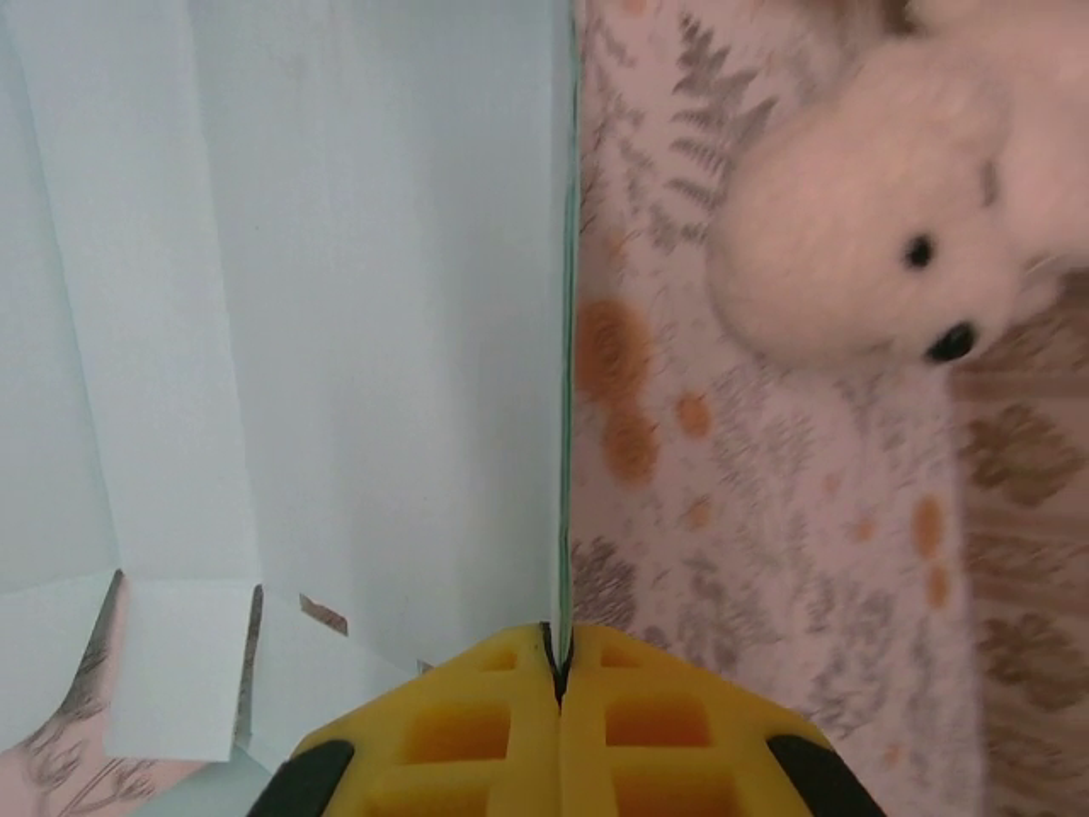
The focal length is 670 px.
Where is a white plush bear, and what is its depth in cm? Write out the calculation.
Location: (906, 220)
Edge pixels: (898, 41), (898, 361)
Apparent size = 361 - 41 = 320 px
Real size: about 12.4 cm
Depth = focal length * real size / apparent size = 670 * 12.4 / 320 = 26.0 cm
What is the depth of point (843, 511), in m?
0.36
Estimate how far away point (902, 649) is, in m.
0.40
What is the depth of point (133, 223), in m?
0.17
